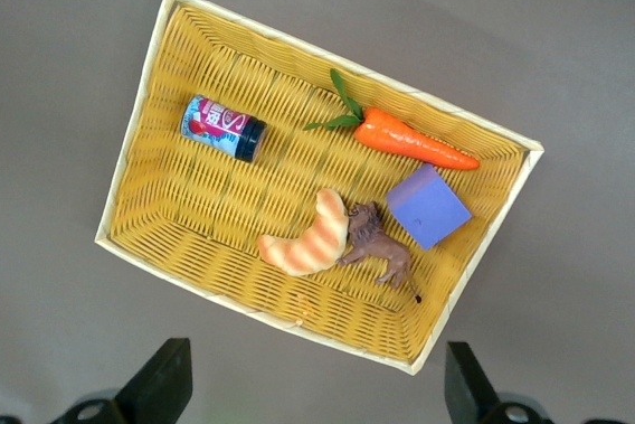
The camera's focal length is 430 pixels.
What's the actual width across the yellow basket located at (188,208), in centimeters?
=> 38.0cm.
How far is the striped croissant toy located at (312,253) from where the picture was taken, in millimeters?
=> 485mm.
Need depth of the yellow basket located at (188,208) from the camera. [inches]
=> 20.2in.
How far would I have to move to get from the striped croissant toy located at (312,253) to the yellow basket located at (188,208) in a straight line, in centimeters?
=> 16.0cm.
